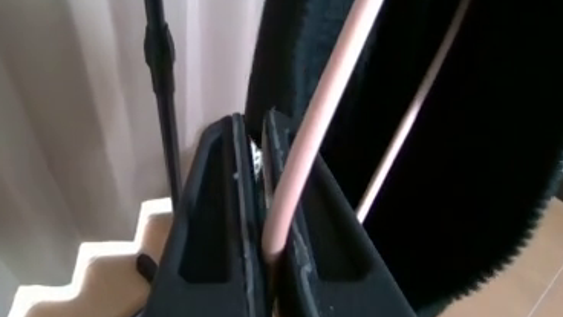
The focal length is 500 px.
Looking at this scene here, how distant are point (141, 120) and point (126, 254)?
38.1cm

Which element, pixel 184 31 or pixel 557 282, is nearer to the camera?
pixel 184 31

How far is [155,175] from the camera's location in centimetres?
123.9

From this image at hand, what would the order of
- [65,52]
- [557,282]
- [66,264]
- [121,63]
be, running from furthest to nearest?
[557,282] → [66,264] → [121,63] → [65,52]

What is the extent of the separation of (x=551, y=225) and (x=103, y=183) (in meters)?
1.210

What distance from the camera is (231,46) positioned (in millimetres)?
1111

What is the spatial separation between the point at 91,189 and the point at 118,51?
0.305 m

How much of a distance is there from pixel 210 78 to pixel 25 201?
18.91 inches

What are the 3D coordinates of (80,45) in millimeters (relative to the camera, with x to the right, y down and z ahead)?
(-314, -179, 748)

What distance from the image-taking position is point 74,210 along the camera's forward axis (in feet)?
3.511

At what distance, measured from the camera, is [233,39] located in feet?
3.593

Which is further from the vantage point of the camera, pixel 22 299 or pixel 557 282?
pixel 557 282

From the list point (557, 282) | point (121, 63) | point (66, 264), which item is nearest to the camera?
point (121, 63)

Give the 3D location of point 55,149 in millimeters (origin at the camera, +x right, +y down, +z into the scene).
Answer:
(-431, -18, 911)

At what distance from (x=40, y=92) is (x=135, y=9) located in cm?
22.3

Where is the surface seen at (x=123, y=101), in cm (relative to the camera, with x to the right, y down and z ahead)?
(-32.9, -12.0, 101.1)

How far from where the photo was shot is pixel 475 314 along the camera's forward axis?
1265 millimetres

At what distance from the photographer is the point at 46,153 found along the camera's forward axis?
2.999 feet

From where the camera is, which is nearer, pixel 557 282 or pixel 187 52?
pixel 187 52

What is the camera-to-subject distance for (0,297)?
102.0cm

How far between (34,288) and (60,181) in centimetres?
30.7

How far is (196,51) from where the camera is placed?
1.021m

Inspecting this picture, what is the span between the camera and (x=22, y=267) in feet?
3.356
